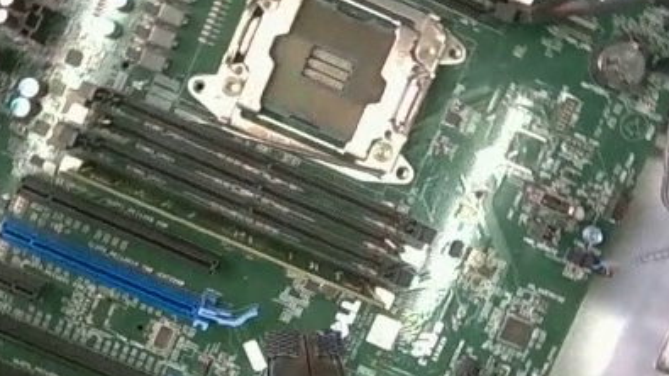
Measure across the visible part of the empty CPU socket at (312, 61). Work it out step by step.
True size ≈ 8.3 cm
Edge pixels: (237, 30), (419, 107)
Size in the image = √((419 - 237)² + (107 - 30)²) = 198 px
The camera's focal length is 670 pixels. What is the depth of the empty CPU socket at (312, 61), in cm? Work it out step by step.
Distance = focal length × true size / size in the image = 670 × 8.3 / 198 = 28.1 cm
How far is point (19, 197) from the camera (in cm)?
28.8
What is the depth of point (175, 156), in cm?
28.4
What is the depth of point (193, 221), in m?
0.288
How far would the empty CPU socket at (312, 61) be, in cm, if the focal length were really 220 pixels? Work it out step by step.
Distance = focal length × true size / size in the image = 220 × 8.3 / 198 = 9.2 cm
